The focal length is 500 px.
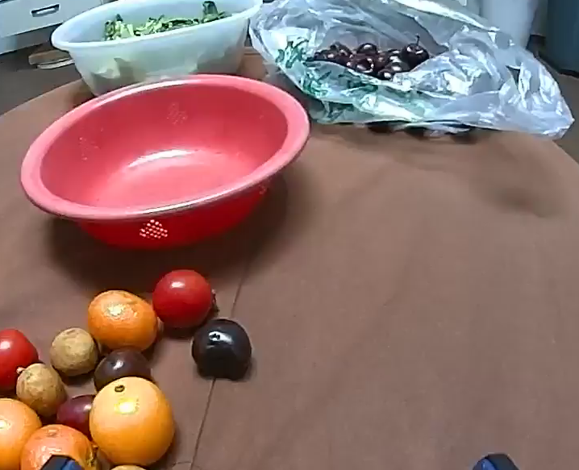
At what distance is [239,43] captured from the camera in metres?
0.500

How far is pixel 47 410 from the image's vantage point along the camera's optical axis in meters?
0.207

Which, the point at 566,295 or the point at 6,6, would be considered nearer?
the point at 566,295

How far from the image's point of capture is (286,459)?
20.1 cm

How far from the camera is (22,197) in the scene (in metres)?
0.372

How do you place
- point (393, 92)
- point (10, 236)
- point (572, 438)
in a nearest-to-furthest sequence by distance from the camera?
1. point (572, 438)
2. point (10, 236)
3. point (393, 92)

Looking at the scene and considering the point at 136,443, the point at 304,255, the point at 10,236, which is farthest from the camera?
the point at 10,236

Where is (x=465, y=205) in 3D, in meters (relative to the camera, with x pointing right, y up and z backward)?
(0.129, 0.024, -0.348)

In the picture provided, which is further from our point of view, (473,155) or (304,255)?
(473,155)

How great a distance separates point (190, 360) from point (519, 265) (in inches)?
8.43

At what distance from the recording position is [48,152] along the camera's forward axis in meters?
0.322

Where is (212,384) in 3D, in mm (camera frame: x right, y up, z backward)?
(-38, -73, -232)

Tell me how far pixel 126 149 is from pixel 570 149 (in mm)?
1450

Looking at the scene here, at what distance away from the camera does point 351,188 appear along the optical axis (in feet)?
1.184

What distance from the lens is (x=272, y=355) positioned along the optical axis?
0.808 feet

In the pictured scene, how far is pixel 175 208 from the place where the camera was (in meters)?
0.250

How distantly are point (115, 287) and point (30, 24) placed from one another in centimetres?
207.1

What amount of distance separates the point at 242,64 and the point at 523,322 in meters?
0.428

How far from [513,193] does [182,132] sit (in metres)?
0.270

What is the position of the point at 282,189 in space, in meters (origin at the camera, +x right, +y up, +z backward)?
(-0.005, 0.033, -0.360)

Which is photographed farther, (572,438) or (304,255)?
(304,255)

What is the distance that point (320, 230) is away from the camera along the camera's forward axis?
1.057ft

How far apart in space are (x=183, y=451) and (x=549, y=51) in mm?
2314
